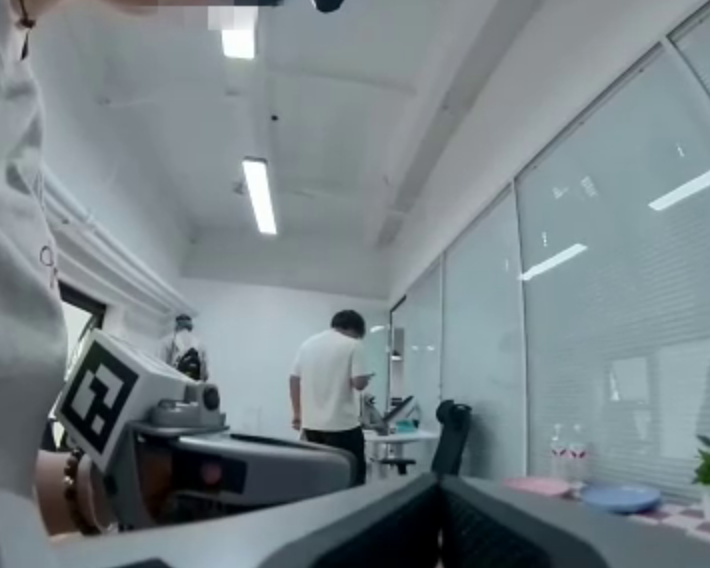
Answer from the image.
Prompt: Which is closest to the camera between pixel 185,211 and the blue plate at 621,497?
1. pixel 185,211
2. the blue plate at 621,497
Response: 2.

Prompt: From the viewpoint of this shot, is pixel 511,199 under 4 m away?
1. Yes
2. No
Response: 1.

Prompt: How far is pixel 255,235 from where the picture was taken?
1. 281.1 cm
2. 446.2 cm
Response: 2.

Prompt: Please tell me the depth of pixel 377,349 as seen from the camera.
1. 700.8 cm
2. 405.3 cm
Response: 2.

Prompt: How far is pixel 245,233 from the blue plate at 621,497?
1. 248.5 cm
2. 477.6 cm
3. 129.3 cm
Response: 2.

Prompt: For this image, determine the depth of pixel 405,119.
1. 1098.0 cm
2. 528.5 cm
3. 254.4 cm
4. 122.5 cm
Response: 3.

